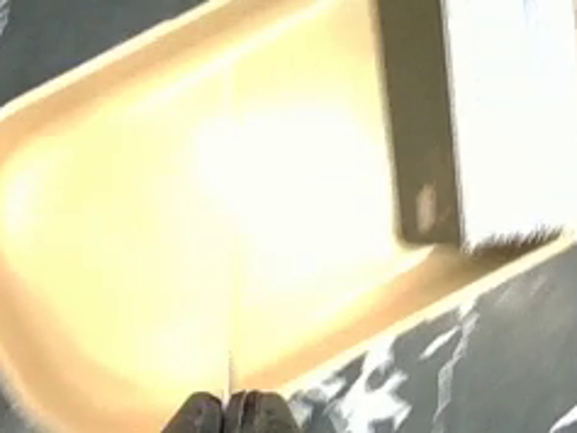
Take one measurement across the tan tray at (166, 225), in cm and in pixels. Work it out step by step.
Physical size ≈ 10.5 cm
Edges: (190, 12), (358, 349)
Apparent size = √((358 − 190)² + (349 − 12)²) = 377 px
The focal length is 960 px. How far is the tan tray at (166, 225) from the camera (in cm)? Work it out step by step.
Depth = focal length × physical size / apparent size = 960 × 10.5 / 377 = 26.7 cm
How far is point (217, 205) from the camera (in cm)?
28.9
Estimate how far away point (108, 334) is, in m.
0.29
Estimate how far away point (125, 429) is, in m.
0.28
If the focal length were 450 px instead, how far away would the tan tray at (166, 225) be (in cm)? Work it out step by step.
Depth = focal length × physical size / apparent size = 450 × 10.5 / 377 = 12.5 cm
